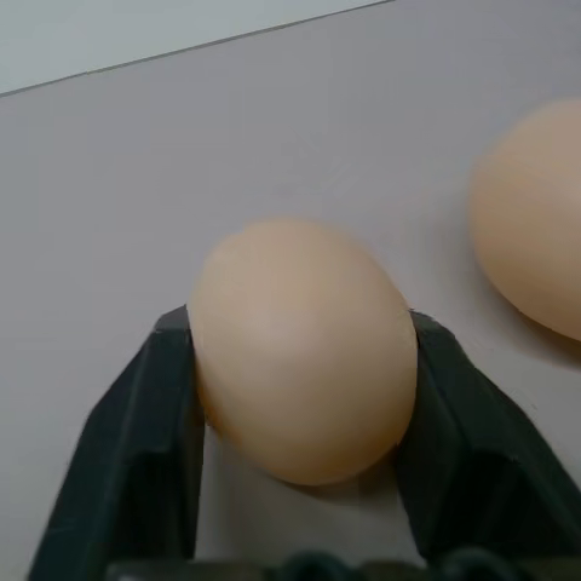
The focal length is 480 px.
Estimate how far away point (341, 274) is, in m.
0.072
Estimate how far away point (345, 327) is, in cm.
6.7
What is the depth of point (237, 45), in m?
0.178
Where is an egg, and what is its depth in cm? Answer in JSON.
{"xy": [303, 329], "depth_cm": 6.6}
